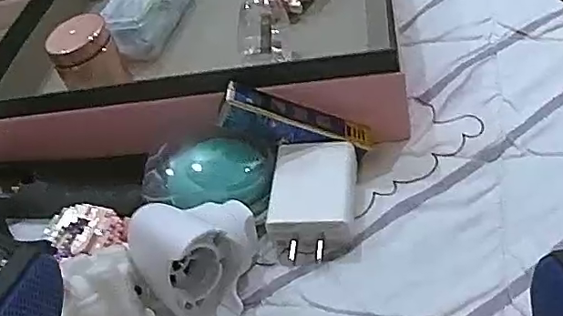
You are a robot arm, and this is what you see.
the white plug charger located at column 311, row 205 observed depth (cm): 26.0
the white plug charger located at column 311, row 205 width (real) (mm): 40
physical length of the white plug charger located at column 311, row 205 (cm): 5.9
